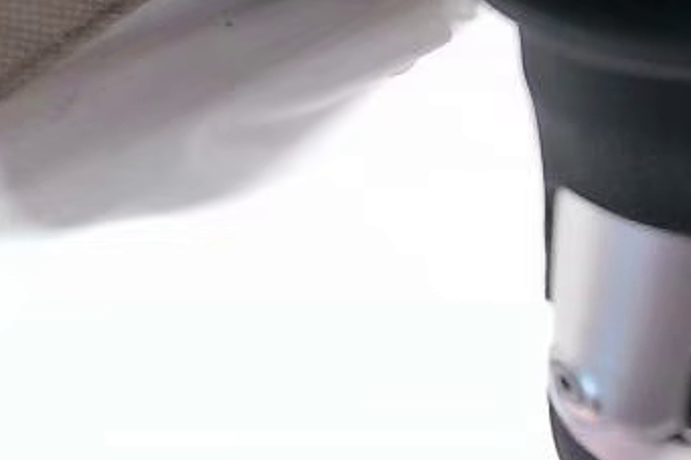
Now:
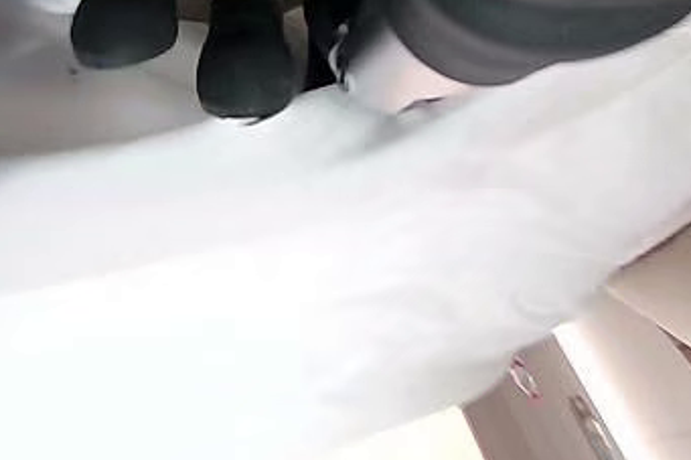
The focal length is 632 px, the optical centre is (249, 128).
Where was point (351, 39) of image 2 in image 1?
on the gripper
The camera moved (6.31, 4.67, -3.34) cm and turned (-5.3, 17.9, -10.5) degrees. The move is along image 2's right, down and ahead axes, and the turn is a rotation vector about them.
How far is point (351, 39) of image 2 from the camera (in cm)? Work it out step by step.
Match in image 1: it moves with the camera, so can't triangulate
Depth ≈ 11.8 cm
